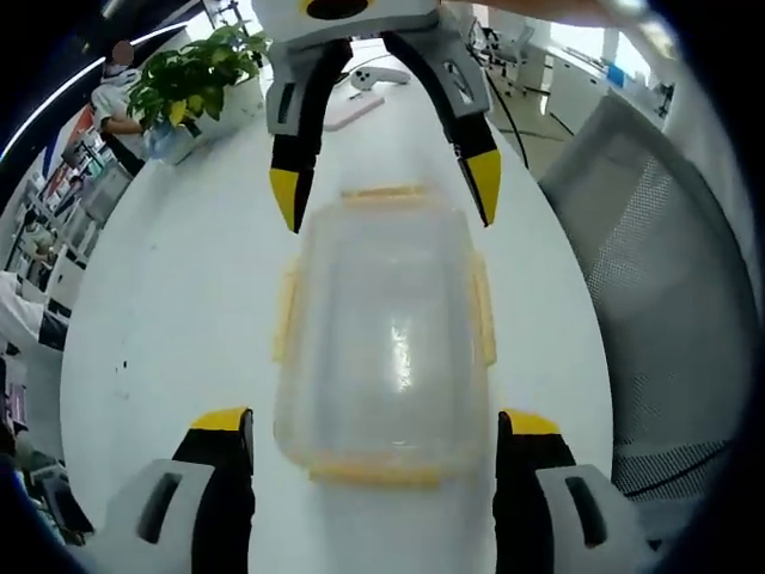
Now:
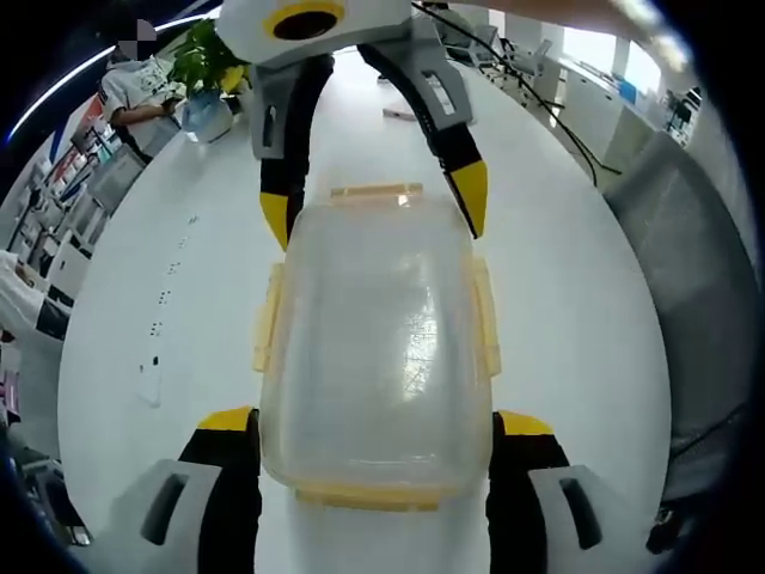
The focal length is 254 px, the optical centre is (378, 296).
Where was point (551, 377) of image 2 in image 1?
[402, 395]
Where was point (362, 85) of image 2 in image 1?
hidden
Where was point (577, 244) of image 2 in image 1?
[476, 244]
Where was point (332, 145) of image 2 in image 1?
[257, 167]
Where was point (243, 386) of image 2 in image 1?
[174, 380]
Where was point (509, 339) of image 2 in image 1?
[356, 352]
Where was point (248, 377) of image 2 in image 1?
[177, 373]
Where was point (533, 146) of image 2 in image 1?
hidden
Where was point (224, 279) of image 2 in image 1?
[168, 297]
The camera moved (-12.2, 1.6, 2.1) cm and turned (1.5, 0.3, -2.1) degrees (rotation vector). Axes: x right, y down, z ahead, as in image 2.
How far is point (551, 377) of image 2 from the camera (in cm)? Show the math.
Match in image 1: (402, 395)
Lens distortion: too large to triangulate
Depth ≈ 15.7 cm
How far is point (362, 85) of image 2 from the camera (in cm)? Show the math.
Match in image 1: hidden, so can't triangulate
Depth ≈ 46.2 cm
